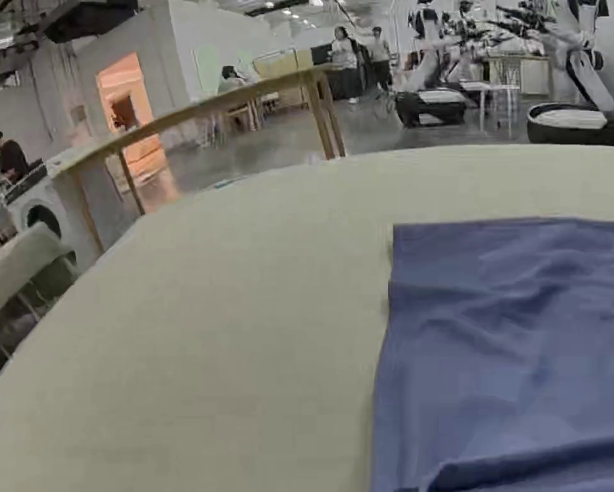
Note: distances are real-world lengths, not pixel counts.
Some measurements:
Any idea how far point (574, 387) is from point (253, 366)? Answer in a sentence.
Point (253, 366) lies at a distance from point (574, 387) of about 27.5 cm.

Find the distance between point (260, 136) and the camera. Tell me briefly.
The scene depth at point (260, 136) is 570.8 cm.

I'd like the distance from the camera to point (574, 387). Answer in a sentence.
From where the picture was taken, point (574, 387) is about 16.7 cm away.

Is it point (541, 163) or point (423, 344) that's farther from the camera? Answer in a sentence.
From the camera's viewpoint, the farther of point (541, 163) and point (423, 344) is point (541, 163).

From the camera's point of view, how much farther is point (153, 79) than point (253, 366)? Answer in a sentence.
How much farther point (153, 79) is than point (253, 366) from the camera: 587.7 cm.

